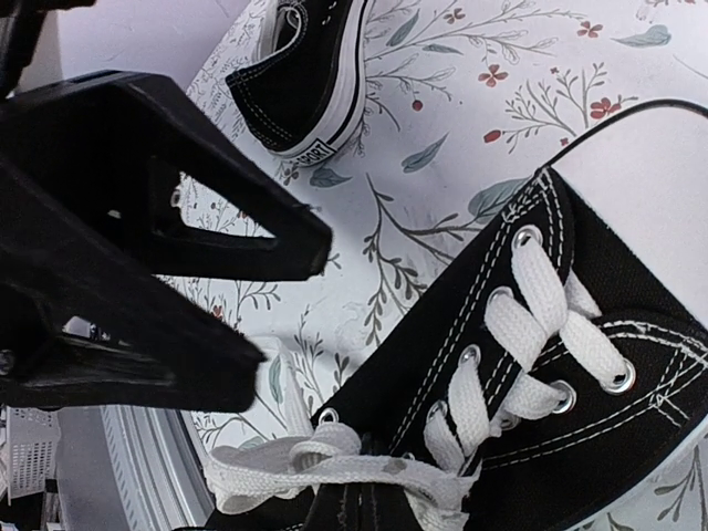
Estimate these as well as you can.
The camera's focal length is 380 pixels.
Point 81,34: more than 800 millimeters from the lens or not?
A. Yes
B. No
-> B
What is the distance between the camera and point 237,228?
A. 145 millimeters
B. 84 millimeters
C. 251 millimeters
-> C
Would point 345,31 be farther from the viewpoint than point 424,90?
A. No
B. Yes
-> B
